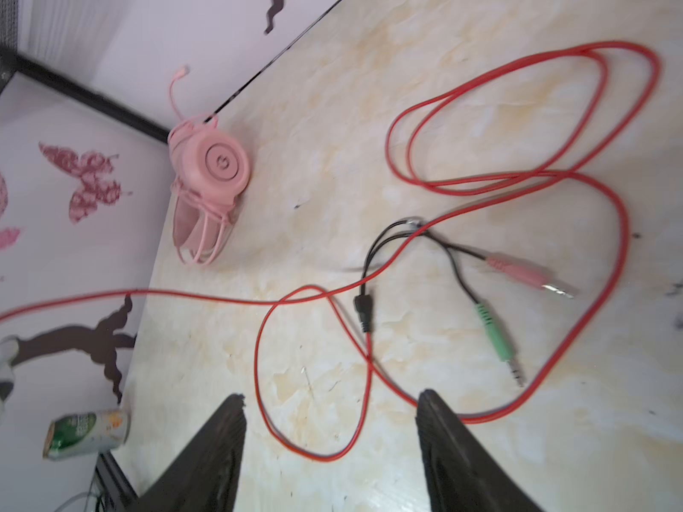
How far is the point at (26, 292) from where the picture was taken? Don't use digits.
fifty-seven centimetres

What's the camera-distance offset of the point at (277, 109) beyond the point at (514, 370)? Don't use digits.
twenty-eight centimetres

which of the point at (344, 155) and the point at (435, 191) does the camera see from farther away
the point at (344, 155)

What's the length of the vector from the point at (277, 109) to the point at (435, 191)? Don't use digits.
thirty-three centimetres

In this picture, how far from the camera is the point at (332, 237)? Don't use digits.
thirty-one centimetres

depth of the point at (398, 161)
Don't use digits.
twenty-seven centimetres

